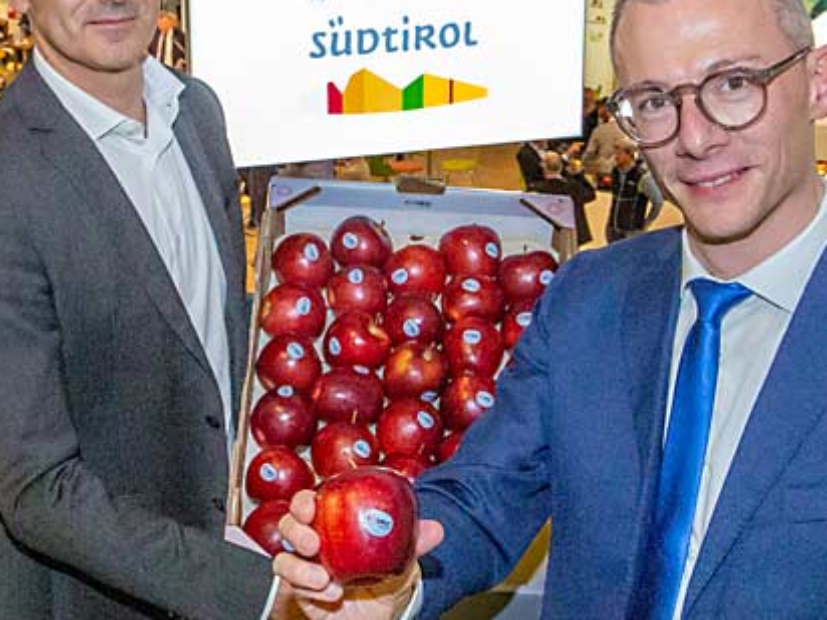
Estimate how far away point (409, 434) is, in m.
2.893
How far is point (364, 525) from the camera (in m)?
1.706
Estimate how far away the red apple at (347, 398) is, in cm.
297.5
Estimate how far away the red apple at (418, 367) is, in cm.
297.5
